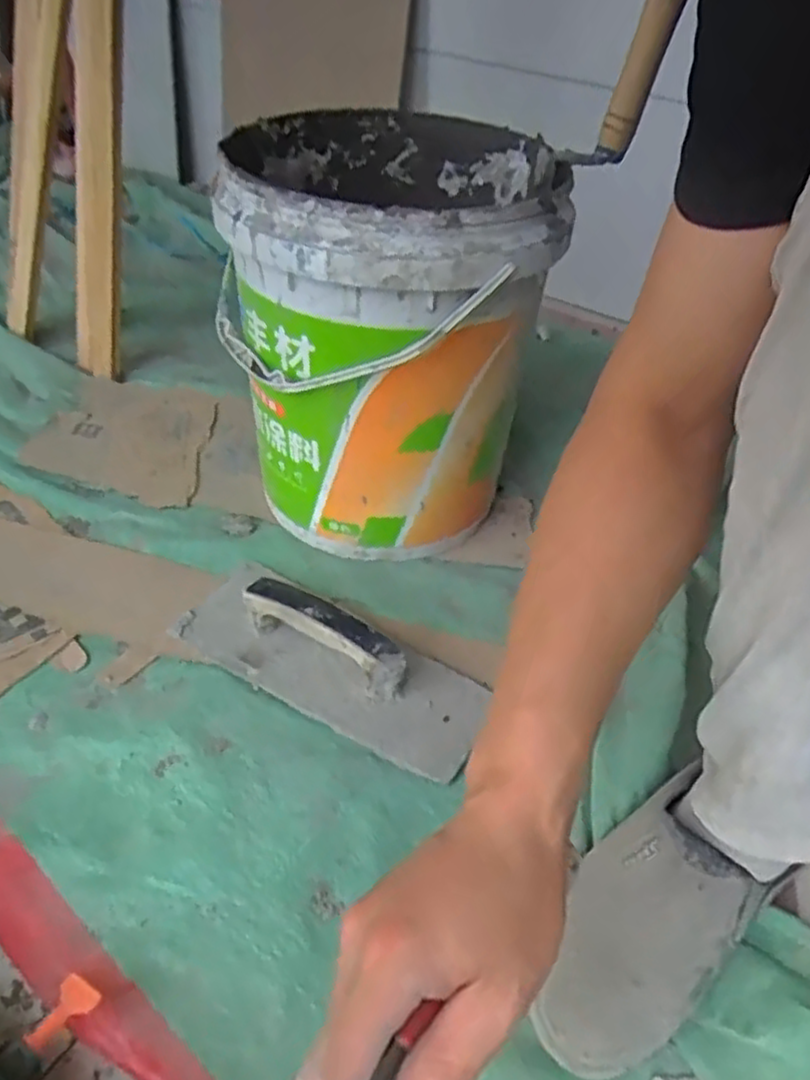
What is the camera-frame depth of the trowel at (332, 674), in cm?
66.7
